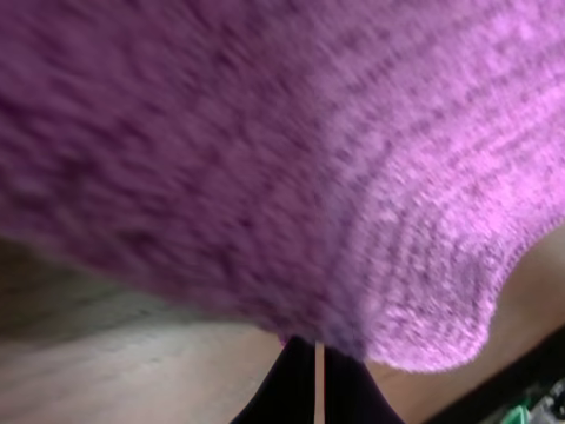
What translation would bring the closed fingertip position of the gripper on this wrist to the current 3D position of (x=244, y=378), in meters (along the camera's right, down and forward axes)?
(-0.018, 0.013, 0.014)

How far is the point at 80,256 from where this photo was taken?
2.52 inches

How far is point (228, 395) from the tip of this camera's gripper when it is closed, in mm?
34

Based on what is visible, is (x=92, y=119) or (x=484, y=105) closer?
(x=92, y=119)

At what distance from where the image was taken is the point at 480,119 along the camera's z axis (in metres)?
0.084

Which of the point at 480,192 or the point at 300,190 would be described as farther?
the point at 480,192

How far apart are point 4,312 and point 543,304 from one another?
0.265m

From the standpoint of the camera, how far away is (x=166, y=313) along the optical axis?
0.081m

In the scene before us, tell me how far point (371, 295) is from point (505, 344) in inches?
7.89

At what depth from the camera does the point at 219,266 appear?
7.4 centimetres

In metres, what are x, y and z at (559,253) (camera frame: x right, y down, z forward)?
(0.139, 0.021, 0.178)

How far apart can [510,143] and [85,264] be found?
0.099m

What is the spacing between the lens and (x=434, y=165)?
0.087 meters

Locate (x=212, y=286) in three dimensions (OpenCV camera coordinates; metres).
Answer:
(-0.014, 0.015, 0.077)

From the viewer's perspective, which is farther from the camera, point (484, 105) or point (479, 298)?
point (479, 298)

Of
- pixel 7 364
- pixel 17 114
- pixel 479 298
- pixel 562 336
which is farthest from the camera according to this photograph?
pixel 562 336

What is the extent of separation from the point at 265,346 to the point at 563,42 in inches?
4.10

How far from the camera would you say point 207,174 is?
0.203ft

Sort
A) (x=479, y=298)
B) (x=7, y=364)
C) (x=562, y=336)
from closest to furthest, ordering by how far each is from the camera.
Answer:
(x=7, y=364) → (x=479, y=298) → (x=562, y=336)

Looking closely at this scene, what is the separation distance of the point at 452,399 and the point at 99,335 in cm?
26.3

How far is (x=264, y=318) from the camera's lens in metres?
0.088

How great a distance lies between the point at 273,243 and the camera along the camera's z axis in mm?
75

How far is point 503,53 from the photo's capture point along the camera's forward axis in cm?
7.5

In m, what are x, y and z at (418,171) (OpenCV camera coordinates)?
(0.031, -0.009, 0.086)

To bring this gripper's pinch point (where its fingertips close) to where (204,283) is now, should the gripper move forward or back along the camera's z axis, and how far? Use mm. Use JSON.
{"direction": "back", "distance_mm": 19}

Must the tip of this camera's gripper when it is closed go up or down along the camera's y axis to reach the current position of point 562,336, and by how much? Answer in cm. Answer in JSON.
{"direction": "down", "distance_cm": 7.3}
